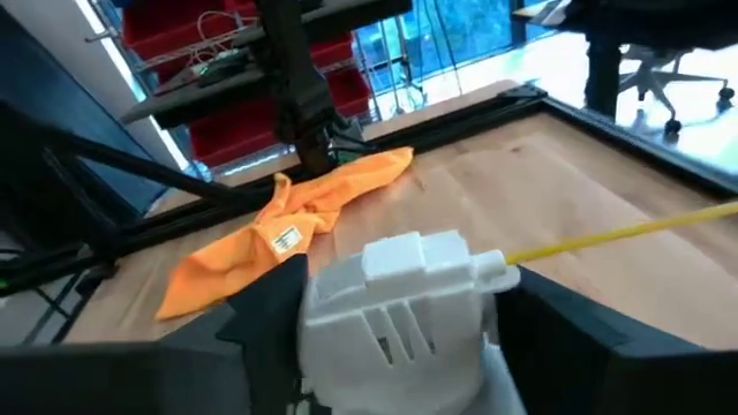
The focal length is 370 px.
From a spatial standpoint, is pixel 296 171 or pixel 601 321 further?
pixel 296 171

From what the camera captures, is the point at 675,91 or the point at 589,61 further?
the point at 675,91

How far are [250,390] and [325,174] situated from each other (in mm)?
520

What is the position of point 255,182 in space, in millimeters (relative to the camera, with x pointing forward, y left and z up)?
(630, 192, 41)

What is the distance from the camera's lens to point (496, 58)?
3.47 m

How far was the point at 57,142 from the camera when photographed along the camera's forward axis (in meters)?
0.49

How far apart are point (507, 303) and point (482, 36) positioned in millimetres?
3833

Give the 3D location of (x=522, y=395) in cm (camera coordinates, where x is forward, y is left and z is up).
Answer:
(8.4, -3.5, -4.3)

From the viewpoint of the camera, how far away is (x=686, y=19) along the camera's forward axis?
30.22 inches

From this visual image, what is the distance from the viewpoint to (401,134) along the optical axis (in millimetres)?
627

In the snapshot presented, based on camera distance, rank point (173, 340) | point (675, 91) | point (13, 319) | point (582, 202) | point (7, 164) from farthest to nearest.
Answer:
point (675, 91) > point (13, 319) > point (7, 164) > point (582, 202) > point (173, 340)

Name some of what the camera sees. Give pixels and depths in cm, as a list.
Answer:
- cloth [288, 225]: 44.0 cm

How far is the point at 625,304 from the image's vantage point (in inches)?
11.20

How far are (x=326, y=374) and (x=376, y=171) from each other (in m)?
0.45

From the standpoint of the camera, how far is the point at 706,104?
6.299ft

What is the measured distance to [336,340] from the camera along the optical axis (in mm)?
86

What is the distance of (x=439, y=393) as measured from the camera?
0.09m

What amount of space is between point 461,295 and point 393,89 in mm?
3395
